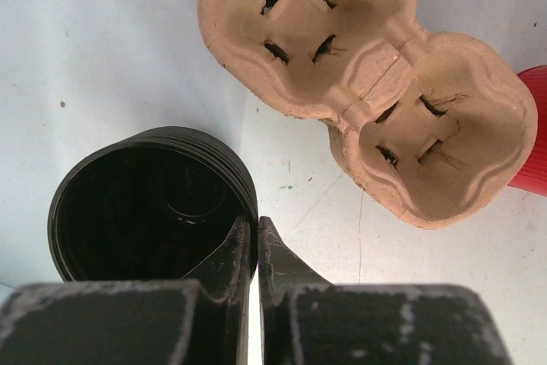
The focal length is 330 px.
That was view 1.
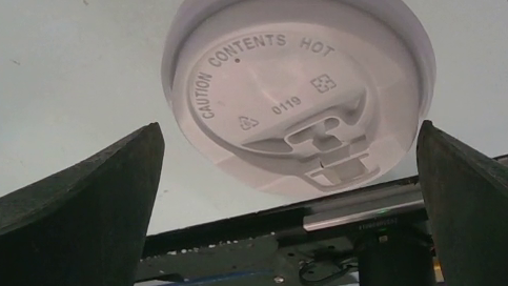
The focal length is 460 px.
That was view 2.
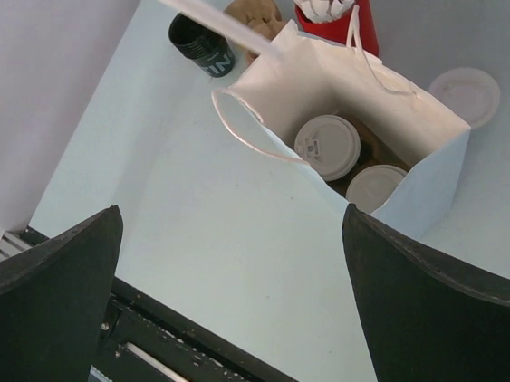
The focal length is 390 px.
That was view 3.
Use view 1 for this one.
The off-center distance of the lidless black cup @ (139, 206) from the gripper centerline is 7.4 centimetres to the left.
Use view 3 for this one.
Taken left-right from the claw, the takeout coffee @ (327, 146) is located 12.7 centimetres to the right.
